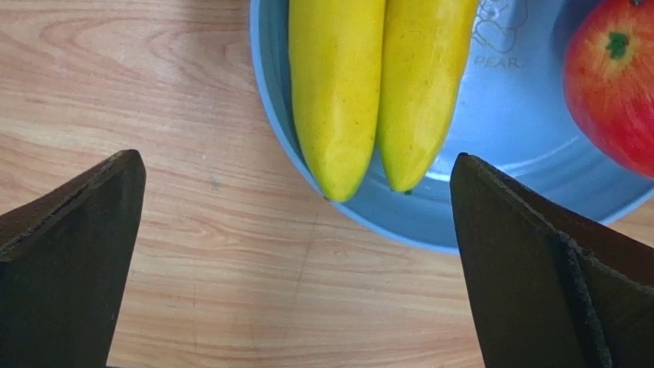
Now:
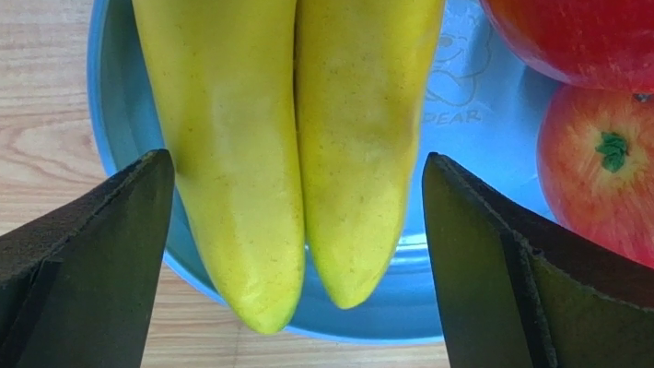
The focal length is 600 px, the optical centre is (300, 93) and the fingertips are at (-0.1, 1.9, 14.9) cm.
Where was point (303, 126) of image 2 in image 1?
[389, 21]
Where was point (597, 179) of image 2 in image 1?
[607, 69]
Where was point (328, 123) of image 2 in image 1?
[410, 14]
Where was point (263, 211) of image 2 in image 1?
[356, 76]
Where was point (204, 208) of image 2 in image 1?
[314, 65]
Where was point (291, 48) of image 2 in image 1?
out of view
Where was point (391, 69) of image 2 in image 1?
out of view
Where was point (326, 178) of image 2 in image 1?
[401, 64]
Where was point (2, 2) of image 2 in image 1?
out of view
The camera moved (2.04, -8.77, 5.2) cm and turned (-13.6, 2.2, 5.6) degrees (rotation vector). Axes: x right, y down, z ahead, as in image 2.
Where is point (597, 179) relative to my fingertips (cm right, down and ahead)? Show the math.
In image 1: (607, 69)
Lens distortion: small
Corrected for the turn = (607, 69) rotated by (13.6, -2.2, -5.6) degrees = (580, -106)
Shift in y = -106 - 179 = -285 px
Pixels from centre = -106 - 93 = -199 px
Depth = (focal length * move down - pixels from centre * move ahead) / shift = (600 * (-8.77) - (-199) * 5.2) / (-285) = (-5262 - (-1034.8)) / (-285) = -4227.2 / (-285) = 14.8 cm
Right of the camera = (x - centre x) * depth / focal length = (597 - 300) * 14.8 / 600 = 7.3 cm
Down from the camera = (y - centre y) * depth / focal length = (179 - 93) * 14.8 / 600 = 2.1 cm
From the fingertips = (right, down, depth) - fingertips = (7.3, 2.1, 14.8) - (-0.1, 1.9, 14.9) = (7.4, 0.2, -0.1) cm
If I closed now, would that point be between the fingertips? no
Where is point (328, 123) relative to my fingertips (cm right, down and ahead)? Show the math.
In image 1: (410, 14)
Lens distortion: small
Corrected for the turn = (410, 14) rotated by (13.6, -2.2, -5.6) degrees = (377, -147)
Shift in y = -147 - 123 = -270 px
Pixels from centre = -147 - 93 = -240 px
Depth = (focal length * move down - pixels from centre * move ahead) / shift = (600 * (-8.77) - (-240) * 5.2) / (-270) = (-5262 - (-1248)) / (-270) = -4014 / (-270) = 14.9 cm
Right of the camera = (x - centre x) * depth / focal length = (328 - 300) * 14.9 / 600 = 0.7 cm
Down from the camera = (y - centre y) * depth / focal length = (123 - 93) * 14.9 / 600 = 0.7 cm
From the fingertips = (right, down, depth) - fingertips = (0.7, 0.7, 14.9) - (-0.1, 1.9, 14.9) = (0.8, -1.2, 0.0) cm
If I closed now, would that point be between the fingertips? maybe
